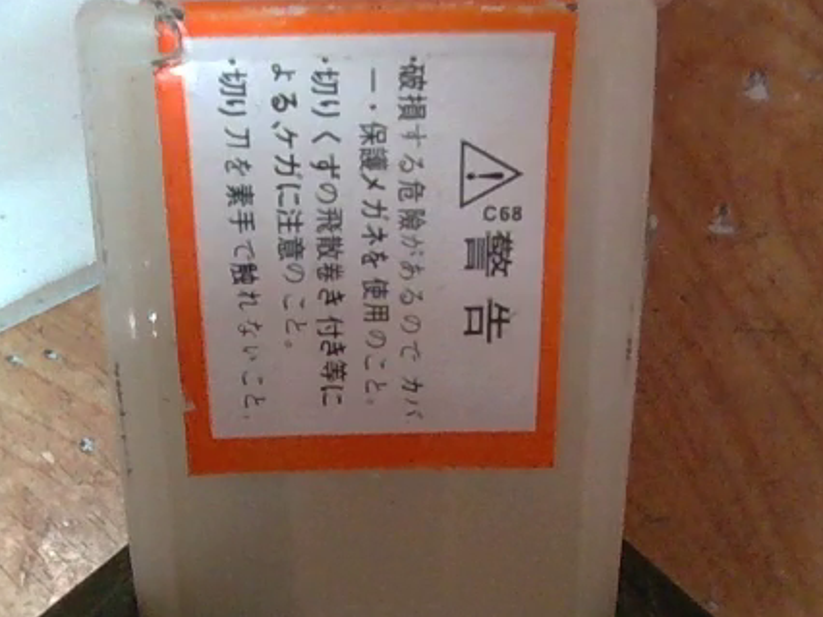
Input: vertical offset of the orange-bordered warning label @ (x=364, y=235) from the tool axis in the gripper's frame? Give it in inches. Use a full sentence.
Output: Looking through the wrist camera, the vertical separation between the gripper's forward line and the orange-bordered warning label @ (x=364, y=235) is 2 in up.
